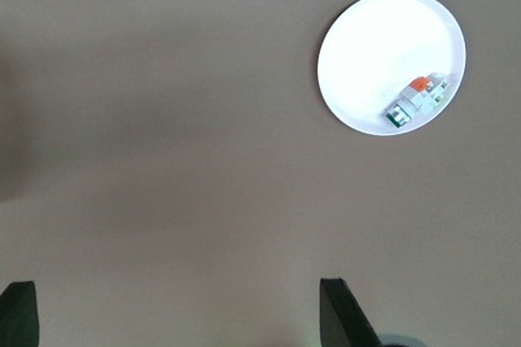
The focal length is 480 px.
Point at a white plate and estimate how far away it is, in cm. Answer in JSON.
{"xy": [396, 37], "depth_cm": 60.6}
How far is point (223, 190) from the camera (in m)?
0.672
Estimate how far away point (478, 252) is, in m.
0.698
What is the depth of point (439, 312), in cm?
72.9
